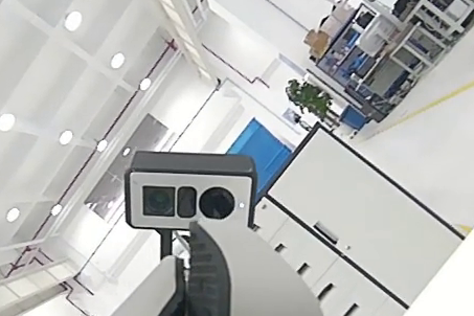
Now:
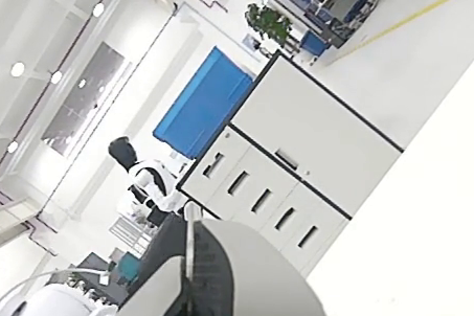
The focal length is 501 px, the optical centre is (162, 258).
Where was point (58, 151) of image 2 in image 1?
[99, 215]
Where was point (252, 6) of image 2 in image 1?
[293, 82]
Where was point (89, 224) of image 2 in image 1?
[125, 287]
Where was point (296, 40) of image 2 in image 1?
[336, 114]
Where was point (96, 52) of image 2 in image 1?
[141, 123]
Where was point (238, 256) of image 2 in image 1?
moved
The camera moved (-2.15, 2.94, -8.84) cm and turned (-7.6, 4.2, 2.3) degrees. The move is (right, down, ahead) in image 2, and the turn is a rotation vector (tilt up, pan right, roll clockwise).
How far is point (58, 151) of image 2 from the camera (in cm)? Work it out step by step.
Match in image 1: (99, 215)
Lens distortion: small
Corrected for the turn = (99, 215) rotated by (7.6, -4.2, -2.3) degrees = (56, 149)
Parallax in x = 56 - 58 = -2 px, too small to triangulate
Depth by eye ≈ 637.6 cm
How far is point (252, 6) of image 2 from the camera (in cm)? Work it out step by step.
Match in image 1: (293, 82)
Lens distortion: small
Corrected for the turn = (293, 82) rotated by (7.6, -4.2, -2.3) degrees = (252, 2)
Parallax in y = 2 - 6 = -4 px, too small to triangulate
Depth by eye ≈ 605.0 cm
